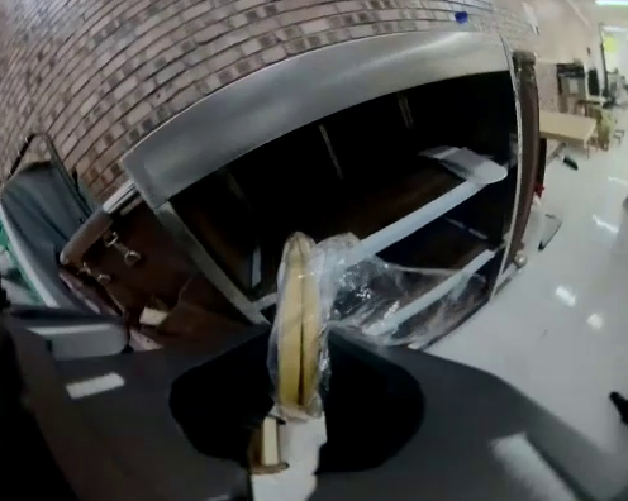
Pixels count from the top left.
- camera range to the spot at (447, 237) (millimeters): 656
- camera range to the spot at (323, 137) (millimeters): 597
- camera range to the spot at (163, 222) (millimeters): 212
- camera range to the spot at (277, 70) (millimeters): 159
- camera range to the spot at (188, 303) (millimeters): 275
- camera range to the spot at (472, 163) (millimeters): 367
